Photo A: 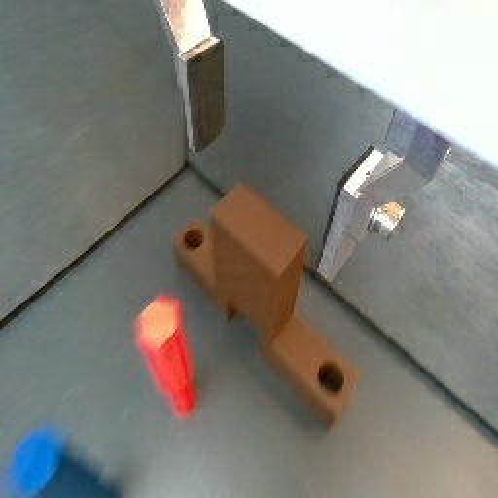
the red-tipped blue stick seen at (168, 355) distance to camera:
17.0 centimeters
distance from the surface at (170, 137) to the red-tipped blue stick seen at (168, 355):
24.2 centimeters
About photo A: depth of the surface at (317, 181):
29.5 centimeters
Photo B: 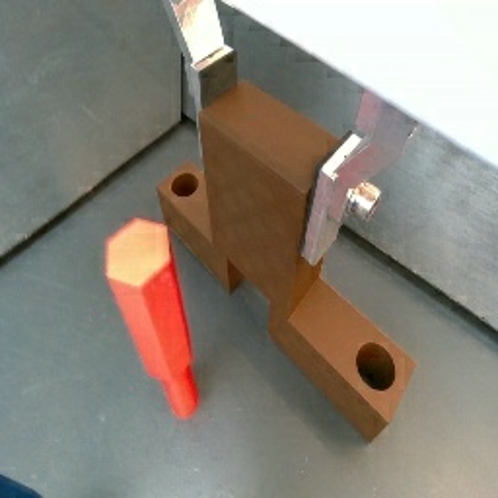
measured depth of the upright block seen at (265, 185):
13.8 centimeters
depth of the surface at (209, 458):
16.0 centimeters
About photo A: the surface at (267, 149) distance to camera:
32.2 centimeters
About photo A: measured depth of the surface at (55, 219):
29.1 centimeters
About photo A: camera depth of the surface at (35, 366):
25.6 centimeters
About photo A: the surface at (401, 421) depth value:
23.7 centimeters
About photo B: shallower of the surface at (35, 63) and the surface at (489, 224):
the surface at (489, 224)
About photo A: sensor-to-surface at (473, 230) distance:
23.4 centimeters
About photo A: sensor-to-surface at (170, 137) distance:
35.8 centimeters
